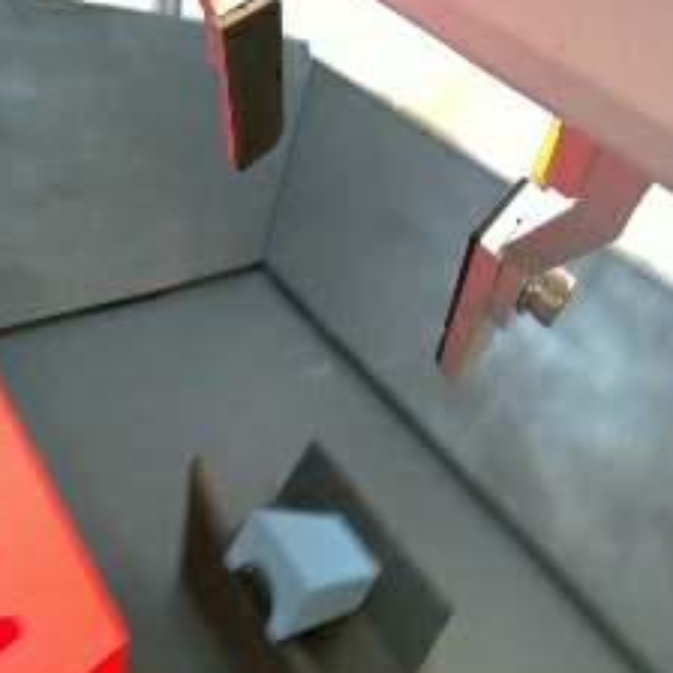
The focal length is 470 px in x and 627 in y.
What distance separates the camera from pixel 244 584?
224mm

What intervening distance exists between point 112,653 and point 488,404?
1.027 ft

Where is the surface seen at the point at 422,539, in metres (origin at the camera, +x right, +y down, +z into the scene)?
(0.063, 0.112, 0.348)

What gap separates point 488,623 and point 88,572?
0.817 feet

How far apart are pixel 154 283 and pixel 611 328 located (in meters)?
0.401

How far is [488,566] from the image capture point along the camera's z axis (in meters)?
0.351

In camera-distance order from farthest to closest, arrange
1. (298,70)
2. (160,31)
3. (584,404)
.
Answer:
1. (298,70)
2. (160,31)
3. (584,404)

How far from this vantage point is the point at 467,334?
12.2 centimetres

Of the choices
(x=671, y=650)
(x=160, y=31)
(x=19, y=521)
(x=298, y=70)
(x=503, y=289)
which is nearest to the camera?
(x=503, y=289)

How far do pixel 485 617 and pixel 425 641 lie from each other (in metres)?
0.071

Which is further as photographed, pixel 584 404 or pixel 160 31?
pixel 160 31

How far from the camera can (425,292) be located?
453 millimetres

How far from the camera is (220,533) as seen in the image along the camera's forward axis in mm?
231

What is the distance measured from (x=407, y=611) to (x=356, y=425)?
0.480 ft

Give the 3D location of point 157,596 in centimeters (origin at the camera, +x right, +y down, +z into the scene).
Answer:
(-10.2, 11.1, 26.3)

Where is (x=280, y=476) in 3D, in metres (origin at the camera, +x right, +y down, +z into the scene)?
(-0.041, 0.077, 0.347)

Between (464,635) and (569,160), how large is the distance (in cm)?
27.6

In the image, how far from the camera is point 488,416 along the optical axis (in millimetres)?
403

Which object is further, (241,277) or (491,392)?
(241,277)

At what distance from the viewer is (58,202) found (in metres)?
0.379

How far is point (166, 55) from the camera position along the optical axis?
0.460 meters

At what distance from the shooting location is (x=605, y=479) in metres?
0.365
